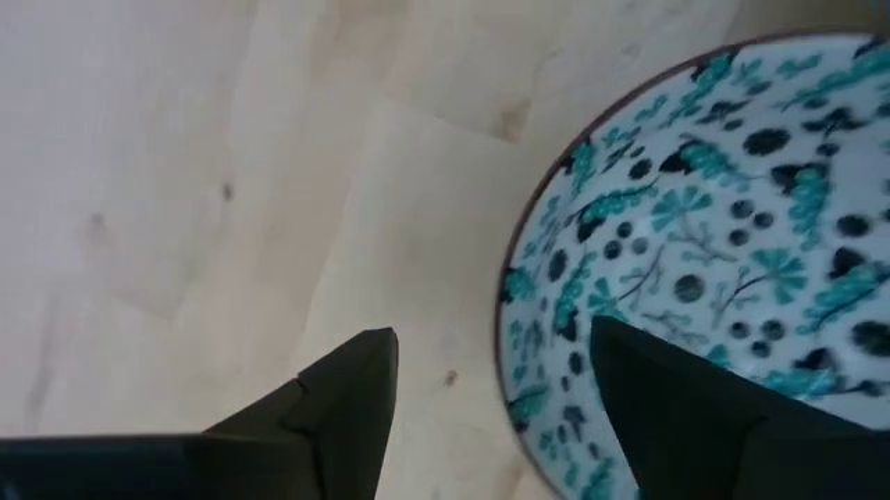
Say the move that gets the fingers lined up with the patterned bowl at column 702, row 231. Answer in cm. Right: 6.7 centimetres / up: 1.6 centimetres.
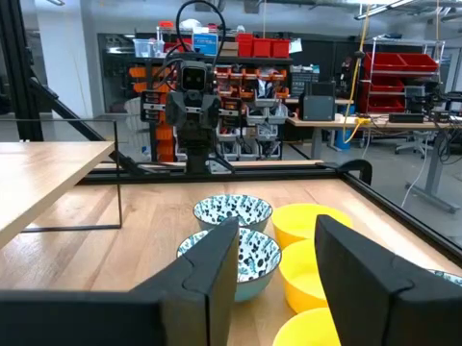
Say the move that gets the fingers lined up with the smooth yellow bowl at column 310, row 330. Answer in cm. Right: 5.3 centimetres / down: 19.0 centimetres.
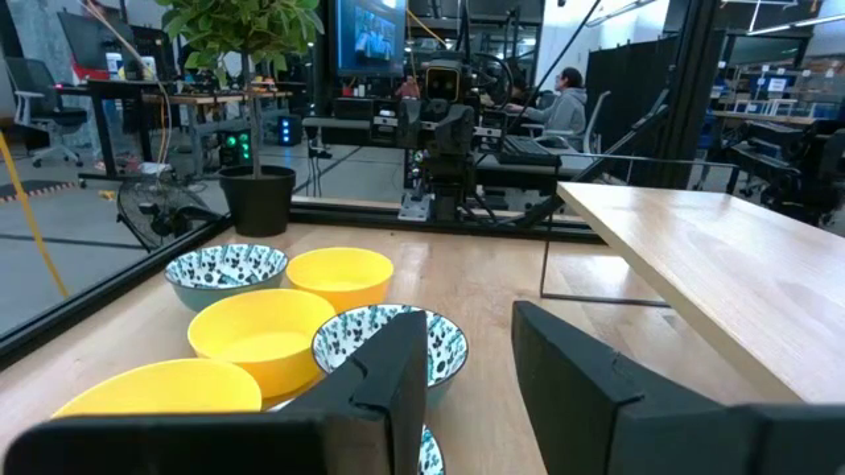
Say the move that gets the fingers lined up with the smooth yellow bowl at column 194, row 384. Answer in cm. Left: 16.4 centimetres / down: 12.9 centimetres.
